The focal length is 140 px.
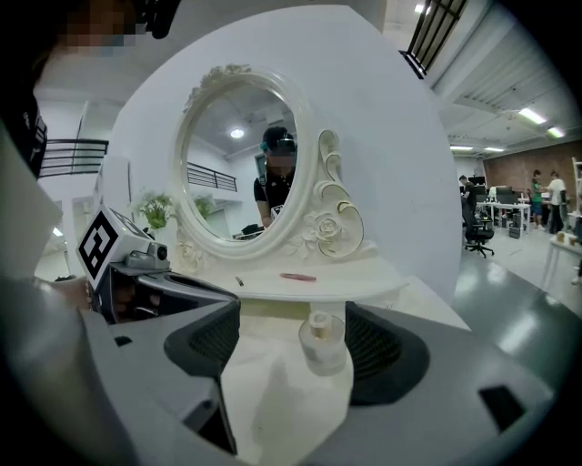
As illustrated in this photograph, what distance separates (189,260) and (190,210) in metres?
0.18

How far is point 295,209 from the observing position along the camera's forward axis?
32.1 centimetres

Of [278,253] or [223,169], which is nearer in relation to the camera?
[278,253]

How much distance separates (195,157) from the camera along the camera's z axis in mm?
3270

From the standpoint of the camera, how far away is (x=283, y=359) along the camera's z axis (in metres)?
0.19

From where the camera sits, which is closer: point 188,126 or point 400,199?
point 400,199

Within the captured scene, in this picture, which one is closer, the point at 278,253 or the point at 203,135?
the point at 278,253

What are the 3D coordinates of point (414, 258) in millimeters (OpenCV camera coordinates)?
(344, 66, 306)

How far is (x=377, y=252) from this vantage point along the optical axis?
30.6 cm

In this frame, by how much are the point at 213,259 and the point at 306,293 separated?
0.34 meters

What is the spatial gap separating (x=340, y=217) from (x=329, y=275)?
13.4 cm

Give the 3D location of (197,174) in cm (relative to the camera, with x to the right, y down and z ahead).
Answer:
(-274.1, -179.4, 340.8)

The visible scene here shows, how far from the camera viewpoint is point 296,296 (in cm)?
23.9

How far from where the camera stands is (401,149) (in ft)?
0.88

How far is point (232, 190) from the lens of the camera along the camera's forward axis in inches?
165.56

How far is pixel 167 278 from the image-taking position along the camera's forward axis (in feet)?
0.39

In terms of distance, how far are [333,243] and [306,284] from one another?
0.392ft

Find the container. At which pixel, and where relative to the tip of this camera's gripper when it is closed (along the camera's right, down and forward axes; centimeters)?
(325, 343), offset (5.0, 8.4, 3.8)
